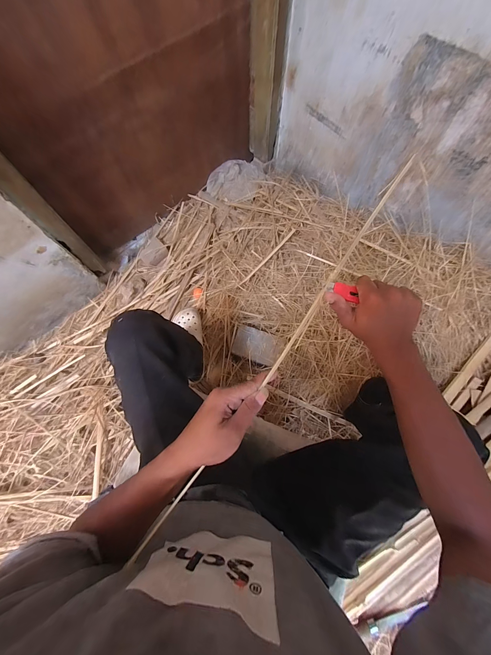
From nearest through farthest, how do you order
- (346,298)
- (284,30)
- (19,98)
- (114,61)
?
(346,298)
(19,98)
(114,61)
(284,30)

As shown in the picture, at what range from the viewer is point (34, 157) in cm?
67.0

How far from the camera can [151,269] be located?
102.8cm

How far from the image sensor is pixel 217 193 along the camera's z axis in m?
1.123

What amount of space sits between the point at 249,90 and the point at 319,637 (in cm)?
135.9

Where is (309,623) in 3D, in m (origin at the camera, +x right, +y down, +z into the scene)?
(0.061, 0.285, 0.250)

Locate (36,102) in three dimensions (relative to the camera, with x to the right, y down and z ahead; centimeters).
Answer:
(-48.7, -52.5, 60.4)

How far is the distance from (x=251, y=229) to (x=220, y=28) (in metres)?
0.555

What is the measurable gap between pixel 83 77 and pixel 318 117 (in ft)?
2.282

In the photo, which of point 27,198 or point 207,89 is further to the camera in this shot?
point 207,89

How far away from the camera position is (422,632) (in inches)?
8.56

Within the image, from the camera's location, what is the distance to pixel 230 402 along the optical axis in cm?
30.6

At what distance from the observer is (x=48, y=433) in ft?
2.708

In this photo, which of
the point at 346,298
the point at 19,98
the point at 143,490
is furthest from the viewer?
the point at 19,98

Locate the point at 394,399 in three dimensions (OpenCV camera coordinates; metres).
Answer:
(0.206, 0.100, 0.359)

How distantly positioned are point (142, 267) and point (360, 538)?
1.028 meters

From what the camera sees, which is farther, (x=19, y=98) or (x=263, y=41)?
(x=263, y=41)

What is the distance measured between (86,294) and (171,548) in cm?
90.3

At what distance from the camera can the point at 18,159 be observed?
2.136ft

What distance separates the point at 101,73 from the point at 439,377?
3.980 ft

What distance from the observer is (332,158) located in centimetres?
93.9

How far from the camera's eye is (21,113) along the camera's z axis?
1.965 ft

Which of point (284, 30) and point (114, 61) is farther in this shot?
point (284, 30)
